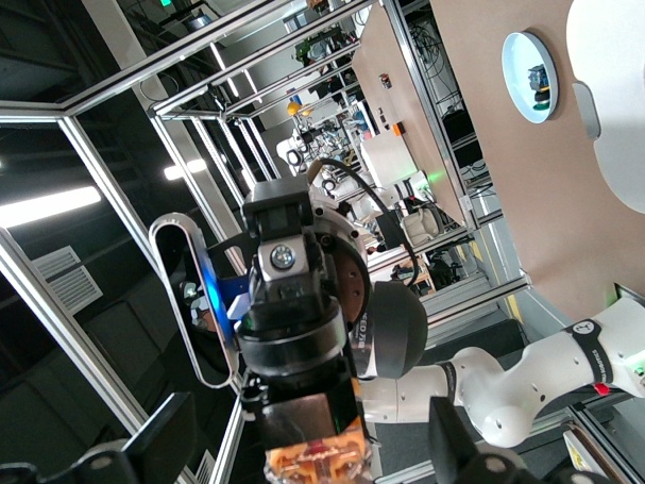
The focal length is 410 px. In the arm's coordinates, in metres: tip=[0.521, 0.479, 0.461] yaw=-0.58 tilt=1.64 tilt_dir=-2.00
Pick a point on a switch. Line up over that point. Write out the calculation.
Switch: at (319, 474)
Where the gripper would land: right of the picture
Error right in the picture ≈ 0.073 m, after correcting for the viewing angle (in raw pixels, the point is left of the landing spot)
Error up in the picture ≈ -0.049 m
Picture right, in the arm's axes = (cos(yaw), sin(yaw)) = (cos(-0.58), sin(-0.58)) = (0.836, -0.548)
Picture up, in the arm's axes = (-sin(yaw), cos(yaw)) = (0.548, 0.836)
Move = error right × picture right + error up × picture up = 0.073 × (0.836, -0.548) + (-0.049) × (0.548, 0.836) = (0.034, -0.081) m
New position = tip + move = (0.521, 0.479) + (0.034, -0.081) = (0.555, 0.398) m
Length of the move = √(0.034² + (-0.081)²) = 0.088 m
Already lined up (within 0.02 m)? 0.088 ≥ 0.02, so no
